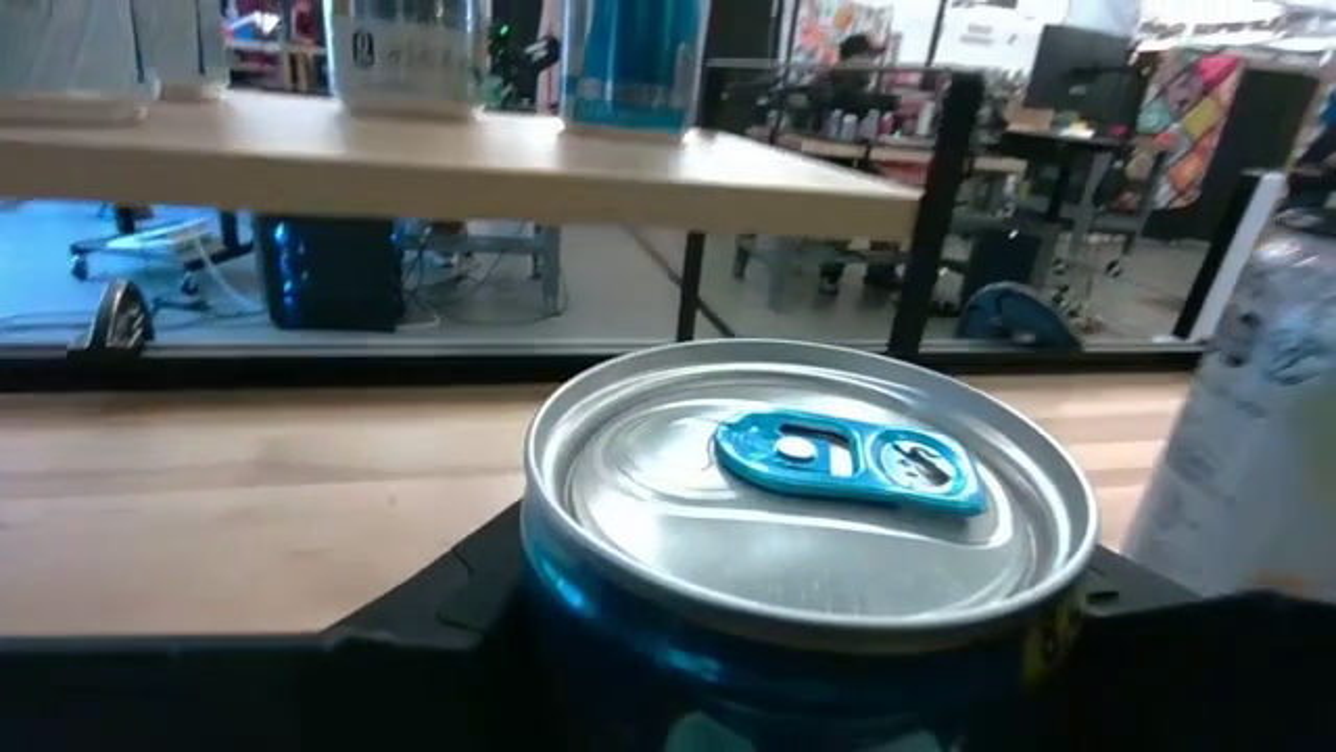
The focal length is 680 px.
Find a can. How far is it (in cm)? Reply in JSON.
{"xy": [731, 583], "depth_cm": 6.0}
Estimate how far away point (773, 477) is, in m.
0.073
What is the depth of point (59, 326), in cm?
242.6
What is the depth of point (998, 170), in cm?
372.4
